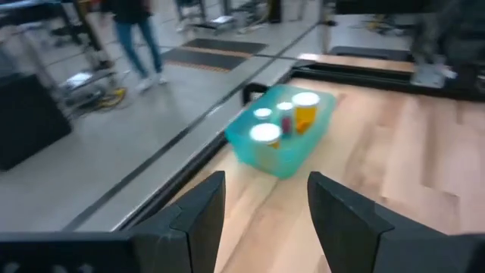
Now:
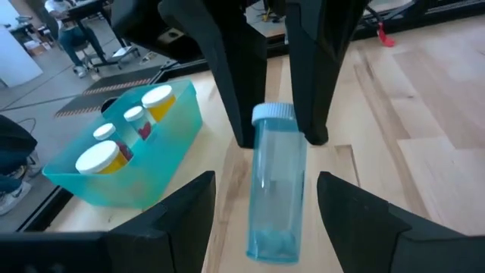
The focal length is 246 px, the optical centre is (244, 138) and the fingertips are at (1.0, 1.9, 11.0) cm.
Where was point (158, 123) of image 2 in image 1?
[310, 125]
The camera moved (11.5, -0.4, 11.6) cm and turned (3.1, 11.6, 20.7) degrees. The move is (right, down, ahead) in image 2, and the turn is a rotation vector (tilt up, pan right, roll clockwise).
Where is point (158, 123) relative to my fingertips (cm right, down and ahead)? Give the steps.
Same point in image 1: (310, 125)
Lens distortion: small
Corrected for the turn = (310, 125) rotated by (-3.1, -11.6, -20.7) degrees = (253, 125)
Parallax in x = 253 - 158 = 95 px
Pixels from centre = 253 - 244 = 9 px
Depth = (focal length · move right - pixels from centre · move ahead) / parallax = (246 · 11.5 - 9 · 11.6) / 95 = (2829 - 104.4) / 95 = 2724.6 / 95 = 28.7 cm
Right of the camera = (x - centre x) · depth / focal length = (158 - 244) · 28.7 / 246 = -10.0 cm
Down from the camera = (y - centre y) · depth / focal length = (123 - 138) · 28.7 / 246 = -1.8 cm
Offset = (right, down, depth) - fingertips = (-10.0, -1.8, 28.7) - (1.0, 1.9, 11.0) = (-11.0, -3.7, 17.7) cm
Between the fingers? no
